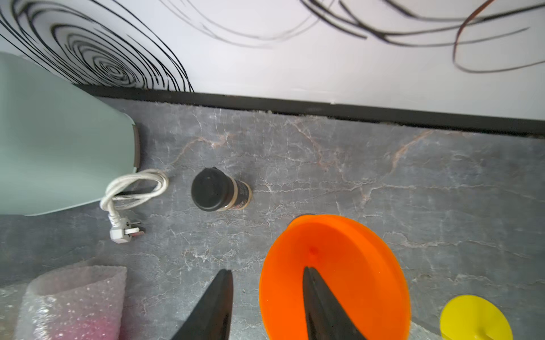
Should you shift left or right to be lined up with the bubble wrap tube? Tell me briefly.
Left, I think.
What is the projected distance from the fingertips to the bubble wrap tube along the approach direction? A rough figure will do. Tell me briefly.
66 millimeters in the pointing direction.
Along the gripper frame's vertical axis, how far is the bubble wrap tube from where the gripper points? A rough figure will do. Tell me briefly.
132 millimeters down relative to the gripper axis.
